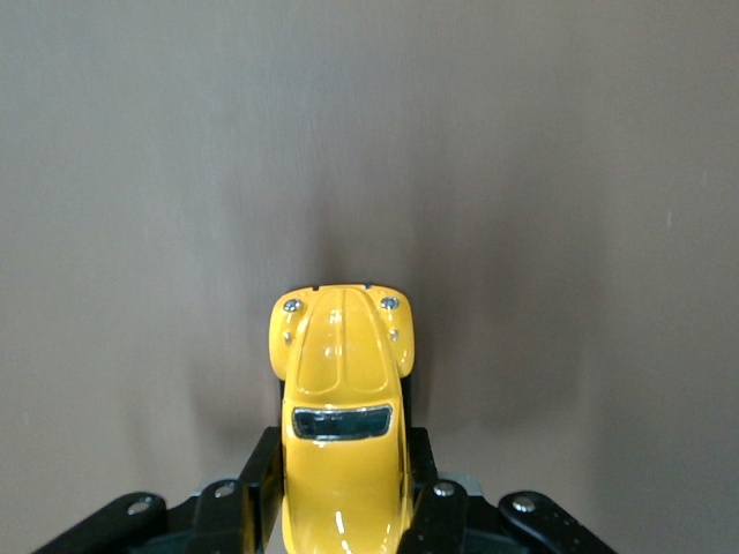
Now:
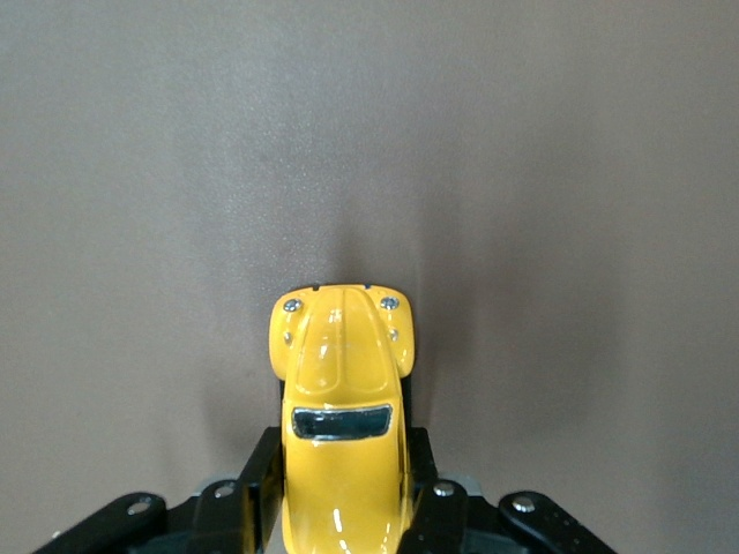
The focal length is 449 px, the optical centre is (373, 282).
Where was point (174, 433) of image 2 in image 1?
out of view
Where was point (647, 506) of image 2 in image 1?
out of view
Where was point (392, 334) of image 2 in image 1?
moved
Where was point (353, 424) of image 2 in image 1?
moved
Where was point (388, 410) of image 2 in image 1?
moved
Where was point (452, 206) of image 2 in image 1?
out of view
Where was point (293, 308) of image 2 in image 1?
moved
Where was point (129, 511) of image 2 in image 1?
on the gripper
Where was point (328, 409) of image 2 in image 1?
moved
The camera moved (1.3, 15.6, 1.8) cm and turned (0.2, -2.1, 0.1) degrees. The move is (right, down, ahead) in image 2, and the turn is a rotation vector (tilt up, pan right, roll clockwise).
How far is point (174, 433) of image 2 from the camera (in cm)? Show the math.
In image 1: out of view, so can't triangulate
Depth ≈ 16.3 cm
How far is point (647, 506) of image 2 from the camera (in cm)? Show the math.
In image 1: out of view, so can't triangulate
Depth ≈ 16.7 cm
